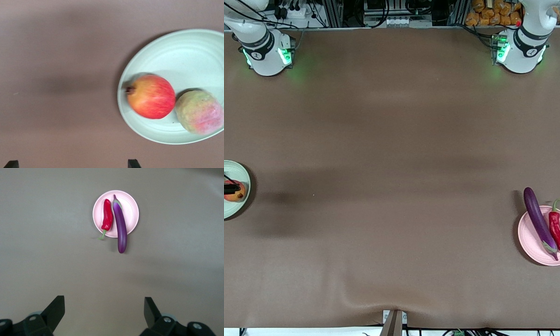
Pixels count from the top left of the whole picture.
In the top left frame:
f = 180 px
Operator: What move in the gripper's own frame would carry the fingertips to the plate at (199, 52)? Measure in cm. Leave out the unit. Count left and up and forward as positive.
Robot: -20.6, 11.7, 16.1
